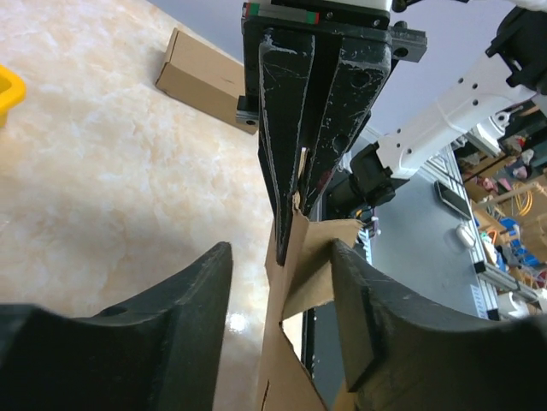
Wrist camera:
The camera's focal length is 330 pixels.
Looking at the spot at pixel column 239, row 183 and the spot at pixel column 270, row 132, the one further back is the spot at pixel column 239, row 183.
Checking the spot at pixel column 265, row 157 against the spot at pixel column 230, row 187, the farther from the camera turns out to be the spot at pixel column 230, row 187.
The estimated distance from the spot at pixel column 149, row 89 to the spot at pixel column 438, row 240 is 70.8 centimeters.
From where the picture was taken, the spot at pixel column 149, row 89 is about 50.7 centimeters away.
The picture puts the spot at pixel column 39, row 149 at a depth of 37.2 centimeters.
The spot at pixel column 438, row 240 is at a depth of 80.6 centimeters.
